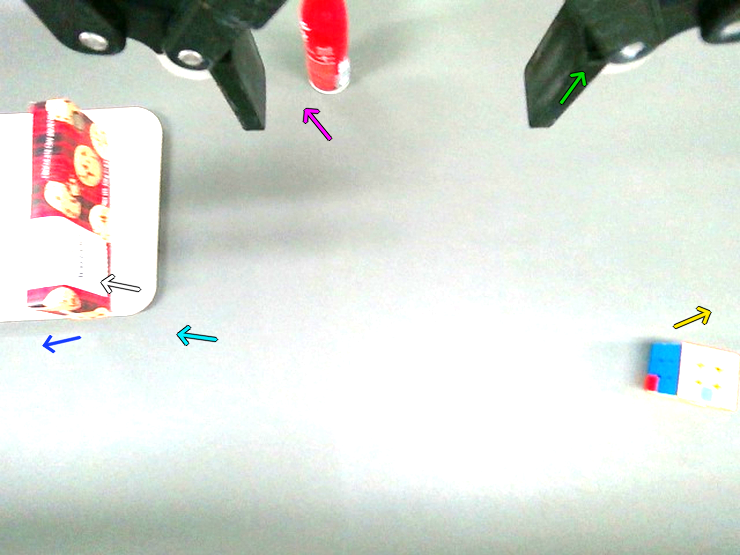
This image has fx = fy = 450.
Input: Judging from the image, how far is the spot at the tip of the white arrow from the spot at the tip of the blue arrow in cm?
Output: 10.7 cm
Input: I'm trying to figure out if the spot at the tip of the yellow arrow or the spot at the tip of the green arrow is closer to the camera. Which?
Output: The spot at the tip of the green arrow is closer to the camera.
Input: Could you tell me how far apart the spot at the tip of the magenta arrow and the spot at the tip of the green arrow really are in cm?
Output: Approximately 51.2 cm.
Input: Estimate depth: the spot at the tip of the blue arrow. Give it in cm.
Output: About 53.9 cm.
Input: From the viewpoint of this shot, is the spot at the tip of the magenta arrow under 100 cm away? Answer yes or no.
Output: yes
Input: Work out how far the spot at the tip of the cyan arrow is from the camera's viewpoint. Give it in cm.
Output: The depth is 53.7 cm.
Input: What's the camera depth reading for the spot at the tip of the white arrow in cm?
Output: Around 53.3 cm.
